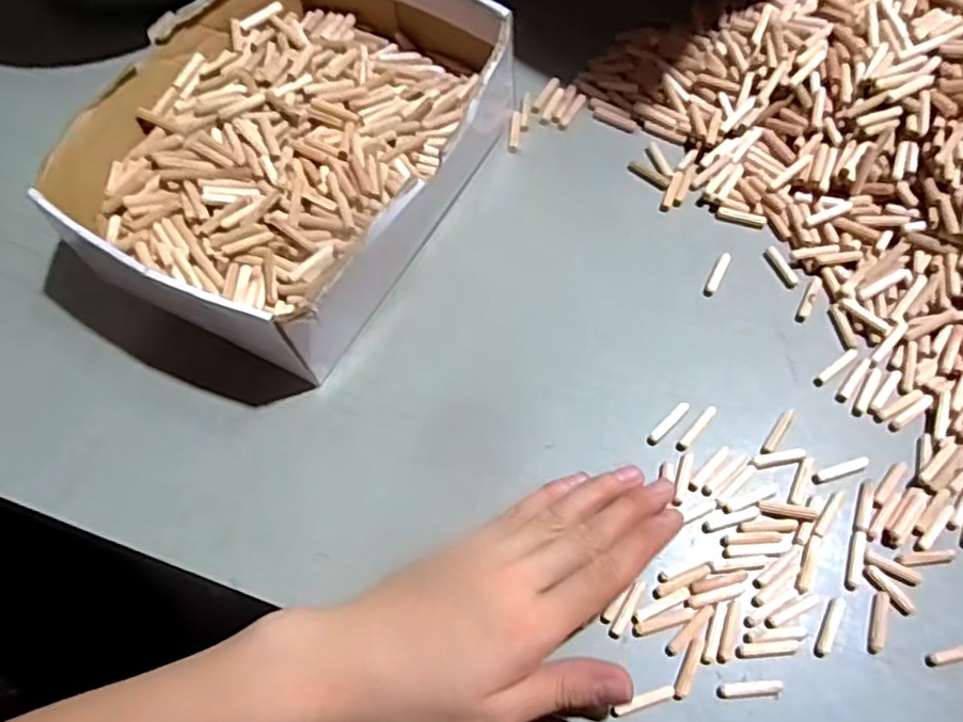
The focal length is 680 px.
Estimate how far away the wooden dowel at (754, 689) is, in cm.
31.9
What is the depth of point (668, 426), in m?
0.366
